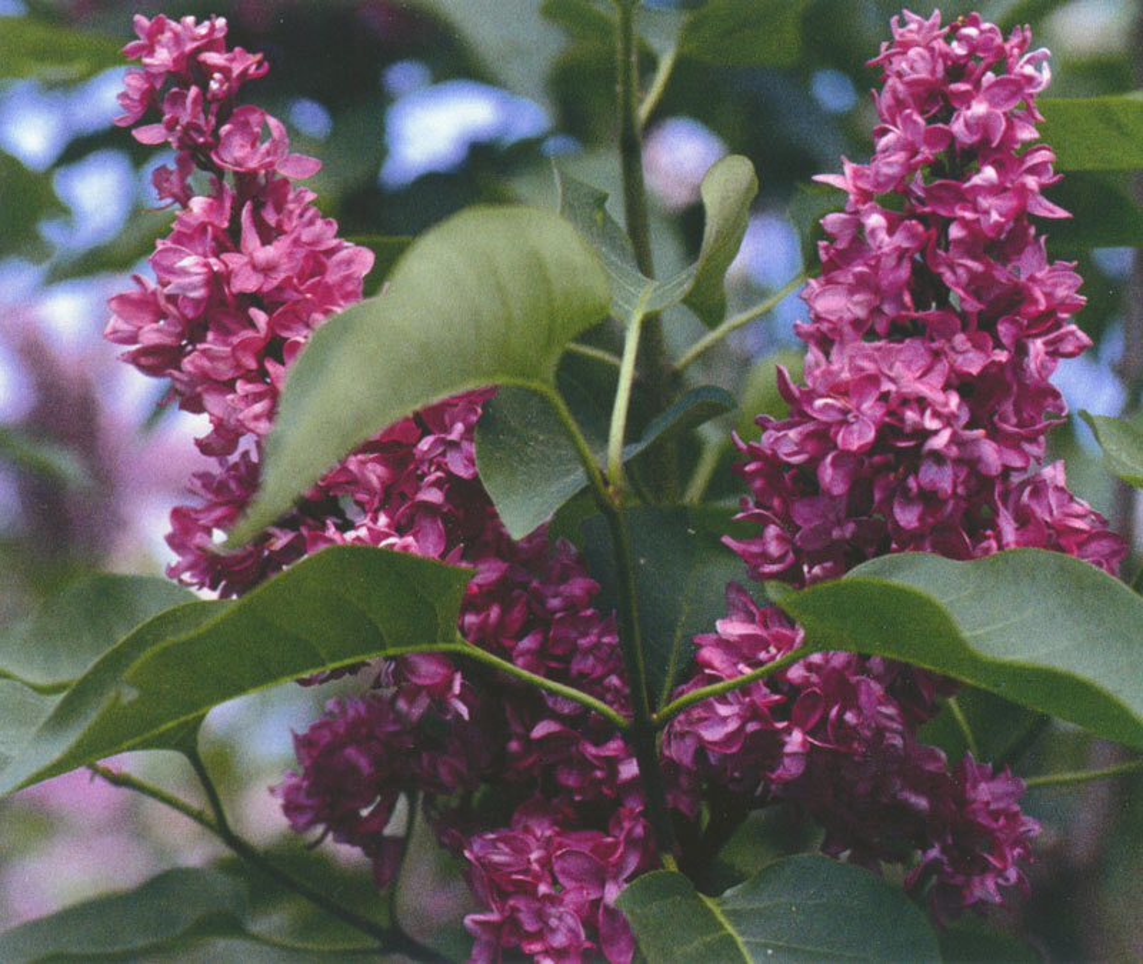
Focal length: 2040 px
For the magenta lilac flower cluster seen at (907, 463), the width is 7.9cm.
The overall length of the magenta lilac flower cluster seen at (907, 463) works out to 17.1cm.
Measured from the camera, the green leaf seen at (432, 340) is 34.2cm away.
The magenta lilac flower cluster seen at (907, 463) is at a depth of 40.5cm.
